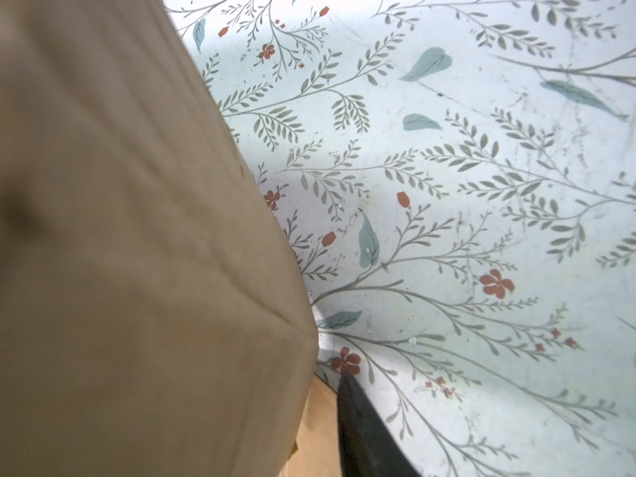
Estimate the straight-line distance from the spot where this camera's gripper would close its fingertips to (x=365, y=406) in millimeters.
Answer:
29

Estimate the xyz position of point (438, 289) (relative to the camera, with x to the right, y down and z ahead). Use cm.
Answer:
(6.6, 2.6, 15.8)

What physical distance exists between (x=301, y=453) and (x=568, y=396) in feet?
0.43

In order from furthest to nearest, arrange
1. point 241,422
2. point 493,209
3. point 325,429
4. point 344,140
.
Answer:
point 344,140 → point 493,209 → point 325,429 → point 241,422

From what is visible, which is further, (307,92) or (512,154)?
(307,92)

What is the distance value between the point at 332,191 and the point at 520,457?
0.517ft

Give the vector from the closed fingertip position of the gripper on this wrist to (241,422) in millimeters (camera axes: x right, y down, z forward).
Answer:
(-13, 5, -12)

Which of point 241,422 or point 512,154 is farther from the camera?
point 512,154

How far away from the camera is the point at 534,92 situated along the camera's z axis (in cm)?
16.8

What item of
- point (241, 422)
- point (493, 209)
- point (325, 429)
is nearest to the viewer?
point (241, 422)

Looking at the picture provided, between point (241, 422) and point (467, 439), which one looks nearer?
point (241, 422)

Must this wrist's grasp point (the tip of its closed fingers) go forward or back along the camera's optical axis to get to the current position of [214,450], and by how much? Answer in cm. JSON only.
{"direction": "back", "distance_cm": 3.5}

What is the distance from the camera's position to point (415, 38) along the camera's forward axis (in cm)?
18.6

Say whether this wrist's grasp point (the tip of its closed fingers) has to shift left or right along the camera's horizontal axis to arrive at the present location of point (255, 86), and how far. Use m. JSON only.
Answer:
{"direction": "left", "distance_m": 0.038}

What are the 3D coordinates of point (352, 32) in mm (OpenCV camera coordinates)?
(24, -139, 194)

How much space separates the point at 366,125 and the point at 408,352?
0.435ft

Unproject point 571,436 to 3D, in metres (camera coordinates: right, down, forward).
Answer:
(0.116, 0.086, 0.140)

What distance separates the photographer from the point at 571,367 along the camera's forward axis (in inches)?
5.67

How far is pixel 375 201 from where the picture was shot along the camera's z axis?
0.17m

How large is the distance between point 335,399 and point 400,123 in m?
0.16

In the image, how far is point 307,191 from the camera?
179 millimetres

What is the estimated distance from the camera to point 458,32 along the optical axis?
0.596 ft

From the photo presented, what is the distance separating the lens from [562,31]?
0.17m

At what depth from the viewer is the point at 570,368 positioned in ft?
0.47

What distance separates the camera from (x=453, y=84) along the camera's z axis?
176 mm

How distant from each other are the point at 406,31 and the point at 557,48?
0.09 metres
